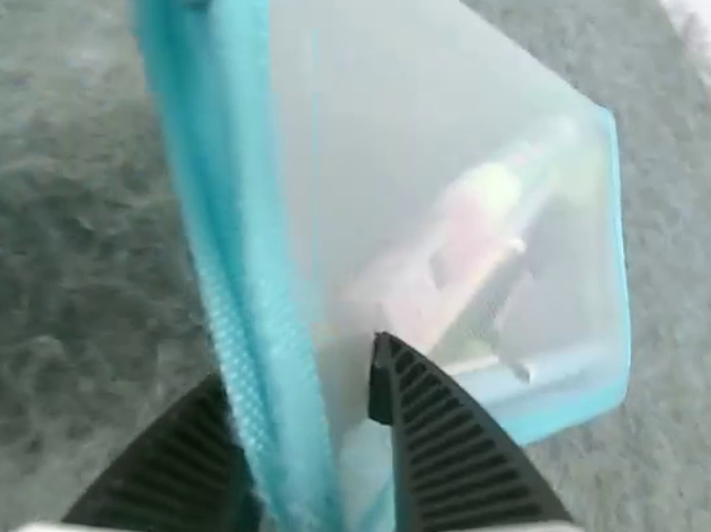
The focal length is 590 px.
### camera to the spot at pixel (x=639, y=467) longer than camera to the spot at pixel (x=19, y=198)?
Yes

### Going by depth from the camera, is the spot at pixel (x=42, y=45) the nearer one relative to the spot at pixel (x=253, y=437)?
No

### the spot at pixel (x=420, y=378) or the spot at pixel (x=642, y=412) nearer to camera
The spot at pixel (x=420, y=378)

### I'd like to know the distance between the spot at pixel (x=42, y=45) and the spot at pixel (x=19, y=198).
About 5cm

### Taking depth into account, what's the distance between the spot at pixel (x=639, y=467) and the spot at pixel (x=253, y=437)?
About 20cm

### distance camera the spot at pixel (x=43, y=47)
About 18cm

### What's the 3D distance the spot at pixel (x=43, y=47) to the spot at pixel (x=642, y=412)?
About 26cm

